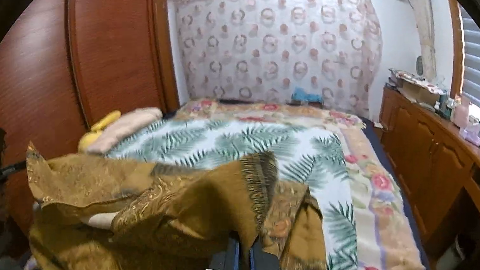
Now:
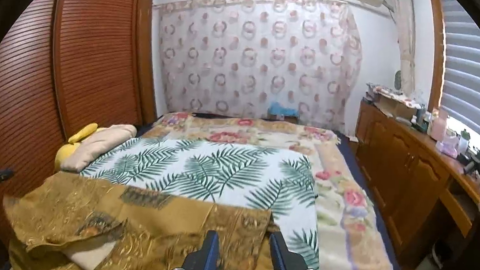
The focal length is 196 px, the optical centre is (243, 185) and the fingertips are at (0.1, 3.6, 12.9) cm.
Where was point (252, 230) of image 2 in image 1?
[288, 196]
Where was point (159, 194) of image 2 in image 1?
[190, 168]
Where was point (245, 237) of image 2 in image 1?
[281, 202]
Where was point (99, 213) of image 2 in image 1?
[127, 188]
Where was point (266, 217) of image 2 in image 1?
[302, 188]
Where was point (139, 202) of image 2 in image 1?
[169, 176]
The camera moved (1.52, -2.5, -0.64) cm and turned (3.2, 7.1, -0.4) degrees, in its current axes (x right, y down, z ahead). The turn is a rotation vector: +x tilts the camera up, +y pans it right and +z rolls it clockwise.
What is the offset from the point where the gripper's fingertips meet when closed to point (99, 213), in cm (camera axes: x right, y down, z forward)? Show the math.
Match in image 1: (127, 188)
Lens distortion: too large to triangulate
Estimated depth ≈ 24.9 cm
Right of the camera ≈ -22.8 cm
Down from the camera ≈ 4.5 cm
Offset = (right, down, depth) − fingertips = (-22.8, 4.5, 24.9) − (0.1, 3.6, 12.9) = (-22.9, 0.9, 12.0) cm
Is that point where the fingertips would close? no
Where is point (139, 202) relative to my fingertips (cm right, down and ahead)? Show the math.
Match in image 1: (169, 176)
Lens distortion: too large to triangulate
Estimated depth ≈ 27.2 cm
Right of the camera ≈ -16.0 cm
Down from the camera ≈ 2.7 cm
Offset = (right, down, depth) − fingertips = (-16.0, 2.7, 27.2) − (0.1, 3.6, 12.9) = (-16.1, -0.9, 14.3) cm
Is that point where the fingertips would close? no
